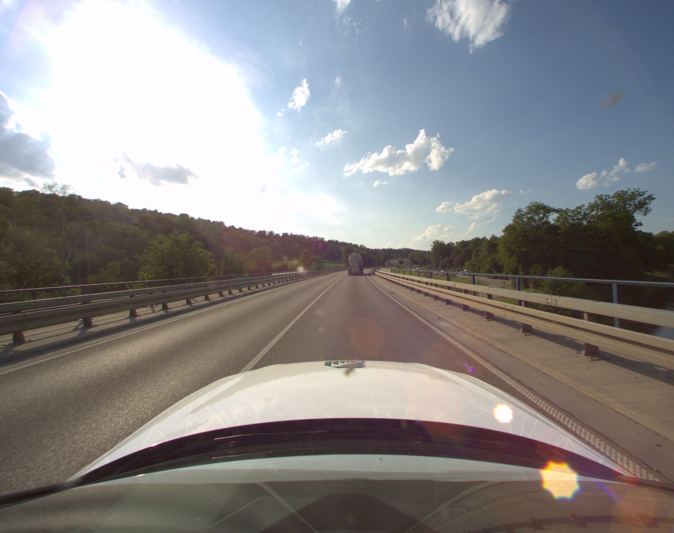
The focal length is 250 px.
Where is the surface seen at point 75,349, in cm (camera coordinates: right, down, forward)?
(-506, 160, 480)

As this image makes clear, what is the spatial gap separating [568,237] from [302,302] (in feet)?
232

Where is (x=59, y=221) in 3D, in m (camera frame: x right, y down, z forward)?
(-37.02, -5.70, 33.13)

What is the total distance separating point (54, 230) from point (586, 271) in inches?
3719

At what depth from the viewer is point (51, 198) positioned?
31.9 m

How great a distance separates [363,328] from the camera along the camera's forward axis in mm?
6274

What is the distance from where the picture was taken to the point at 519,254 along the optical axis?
64102mm

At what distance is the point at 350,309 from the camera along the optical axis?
900 cm

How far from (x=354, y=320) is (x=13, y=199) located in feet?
156

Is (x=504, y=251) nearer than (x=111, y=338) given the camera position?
No

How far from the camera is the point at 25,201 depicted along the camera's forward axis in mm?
30558

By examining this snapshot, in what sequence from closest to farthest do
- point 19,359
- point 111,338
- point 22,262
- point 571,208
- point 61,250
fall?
point 19,359 < point 111,338 < point 22,262 < point 61,250 < point 571,208

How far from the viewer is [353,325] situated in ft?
21.5

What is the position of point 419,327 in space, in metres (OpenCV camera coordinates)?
(1.93, 1.53, 6.25)

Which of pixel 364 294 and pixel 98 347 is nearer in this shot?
pixel 98 347

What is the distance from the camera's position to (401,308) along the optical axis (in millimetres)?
9221

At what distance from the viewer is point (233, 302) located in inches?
446

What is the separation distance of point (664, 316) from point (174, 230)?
45.9 meters

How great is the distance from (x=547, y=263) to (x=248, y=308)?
220ft

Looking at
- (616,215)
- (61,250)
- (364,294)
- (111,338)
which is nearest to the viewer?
(111,338)

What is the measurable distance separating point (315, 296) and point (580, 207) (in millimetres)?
86183

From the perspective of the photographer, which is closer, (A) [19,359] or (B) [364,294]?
(A) [19,359]

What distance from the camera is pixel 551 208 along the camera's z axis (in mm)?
57435
